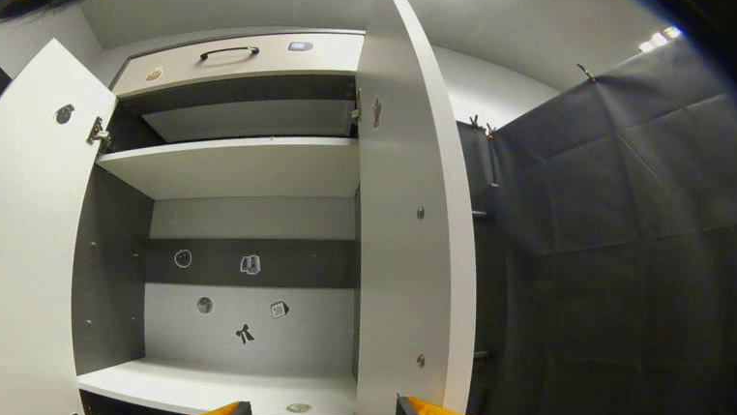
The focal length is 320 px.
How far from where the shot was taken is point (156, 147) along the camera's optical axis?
423mm

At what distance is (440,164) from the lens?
0.165 metres

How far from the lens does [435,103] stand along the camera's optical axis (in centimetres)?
17.9

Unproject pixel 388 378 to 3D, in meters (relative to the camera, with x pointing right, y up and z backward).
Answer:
(0.021, -0.152, -0.212)

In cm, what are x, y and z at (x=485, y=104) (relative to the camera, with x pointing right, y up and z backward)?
(62.3, 63.2, -148.4)

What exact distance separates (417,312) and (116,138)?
61.7cm

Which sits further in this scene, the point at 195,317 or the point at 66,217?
the point at 195,317

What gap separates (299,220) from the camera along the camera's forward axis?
0.690m

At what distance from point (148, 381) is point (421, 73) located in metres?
0.621

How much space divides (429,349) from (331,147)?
0.386 m

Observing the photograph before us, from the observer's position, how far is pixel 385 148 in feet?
0.953

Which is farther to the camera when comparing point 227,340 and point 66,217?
point 227,340

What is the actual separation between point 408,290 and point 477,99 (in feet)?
5.213

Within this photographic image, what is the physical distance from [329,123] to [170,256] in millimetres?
513

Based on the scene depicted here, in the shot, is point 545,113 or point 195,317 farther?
point 545,113

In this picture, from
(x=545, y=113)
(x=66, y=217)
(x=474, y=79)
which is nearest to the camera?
(x=66, y=217)

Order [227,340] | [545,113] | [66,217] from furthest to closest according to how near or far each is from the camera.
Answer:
[545,113], [227,340], [66,217]

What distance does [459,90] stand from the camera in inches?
58.88

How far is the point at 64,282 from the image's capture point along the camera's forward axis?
284mm

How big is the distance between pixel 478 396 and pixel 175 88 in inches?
55.06

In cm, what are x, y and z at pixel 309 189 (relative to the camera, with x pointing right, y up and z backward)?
(-12.4, 4.7, -65.8)

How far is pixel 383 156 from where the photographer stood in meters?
0.297

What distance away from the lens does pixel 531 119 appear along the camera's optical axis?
1.100m
